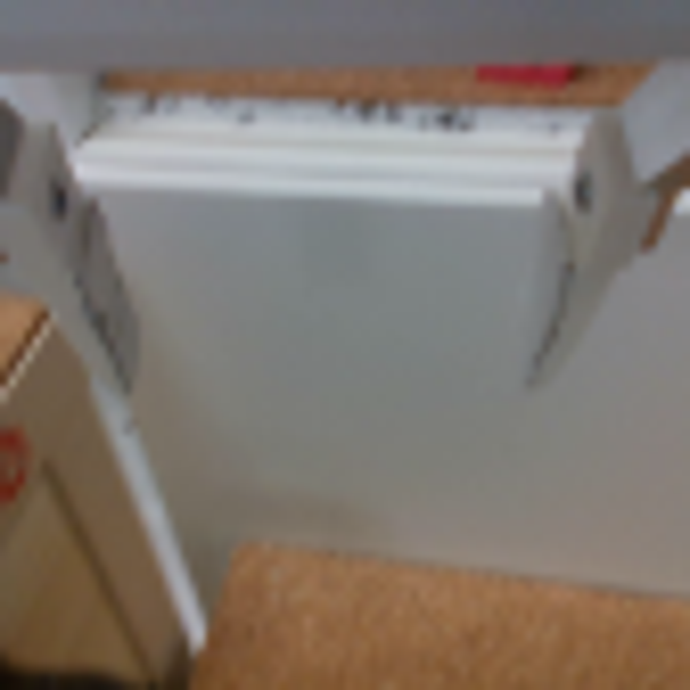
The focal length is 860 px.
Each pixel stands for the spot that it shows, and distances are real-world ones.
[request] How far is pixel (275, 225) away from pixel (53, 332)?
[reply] About 8.6 cm.
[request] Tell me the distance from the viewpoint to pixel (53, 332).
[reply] About 29.7 cm.
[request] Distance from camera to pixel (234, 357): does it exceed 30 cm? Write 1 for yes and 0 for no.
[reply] 1
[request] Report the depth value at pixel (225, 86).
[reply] About 33.2 cm.
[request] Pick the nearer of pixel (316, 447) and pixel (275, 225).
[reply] Pixel (275, 225).
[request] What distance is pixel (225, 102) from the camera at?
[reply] About 33.9 cm.
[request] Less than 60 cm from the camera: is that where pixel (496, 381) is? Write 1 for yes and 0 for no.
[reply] 1
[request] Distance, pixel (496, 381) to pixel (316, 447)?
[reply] About 10.1 cm.
